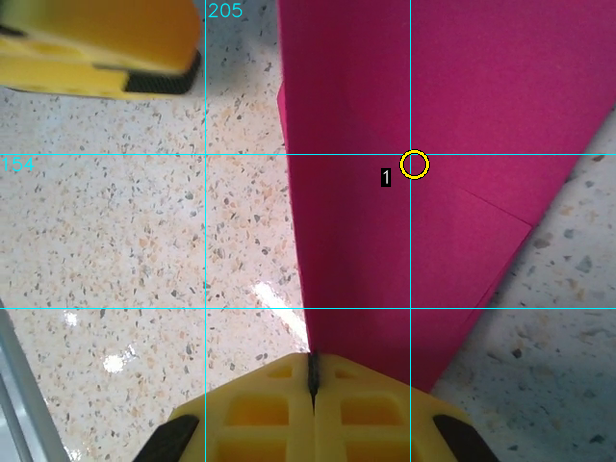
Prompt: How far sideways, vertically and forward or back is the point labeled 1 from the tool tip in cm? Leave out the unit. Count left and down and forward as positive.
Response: [-2.6, -4.5, 3.0]

